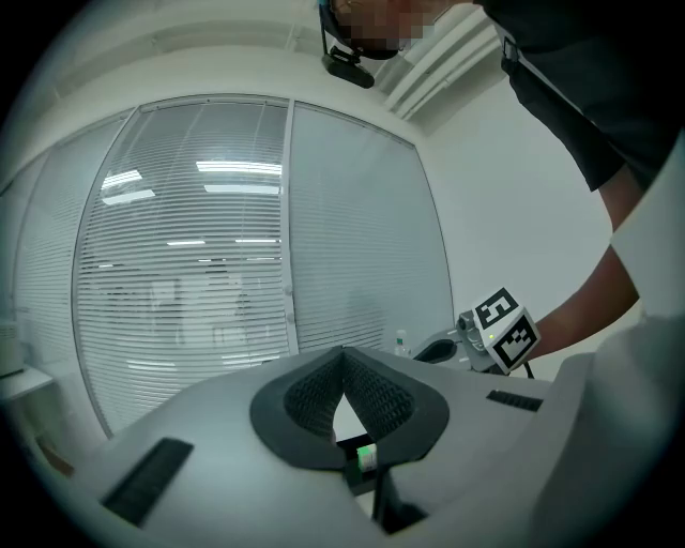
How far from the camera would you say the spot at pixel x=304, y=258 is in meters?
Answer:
0.663
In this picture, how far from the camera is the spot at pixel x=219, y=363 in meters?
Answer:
0.471
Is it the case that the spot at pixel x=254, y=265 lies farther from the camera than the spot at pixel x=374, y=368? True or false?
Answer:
True.
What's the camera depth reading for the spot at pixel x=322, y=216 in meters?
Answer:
0.724
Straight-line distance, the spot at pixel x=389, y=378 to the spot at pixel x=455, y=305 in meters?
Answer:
1.262
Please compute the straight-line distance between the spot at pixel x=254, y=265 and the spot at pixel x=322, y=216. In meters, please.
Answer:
0.372
